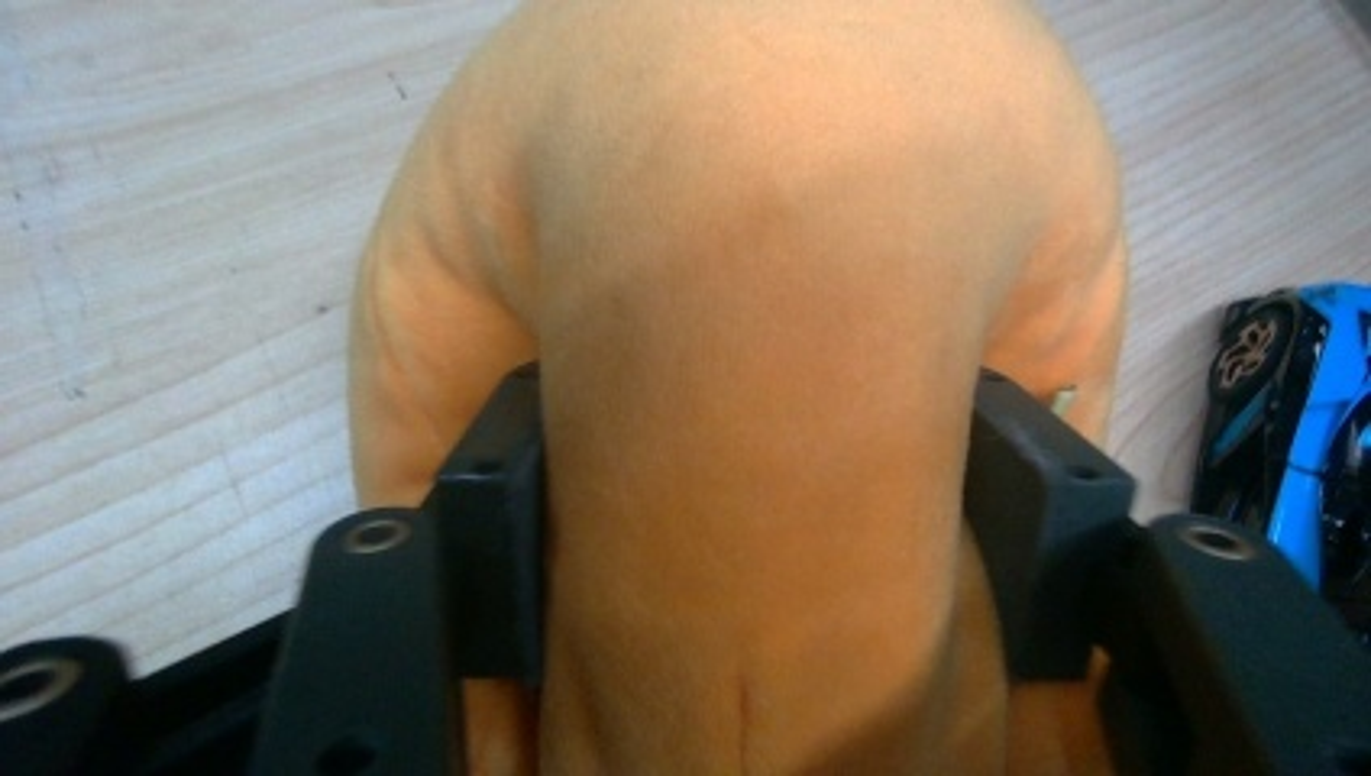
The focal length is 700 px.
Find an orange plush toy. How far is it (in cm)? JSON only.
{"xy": [755, 205], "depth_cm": 7.6}
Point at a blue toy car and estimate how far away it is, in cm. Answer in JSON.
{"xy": [1282, 470], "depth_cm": 13.2}
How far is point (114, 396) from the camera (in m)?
0.16
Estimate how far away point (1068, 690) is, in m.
0.08
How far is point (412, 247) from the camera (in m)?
0.10
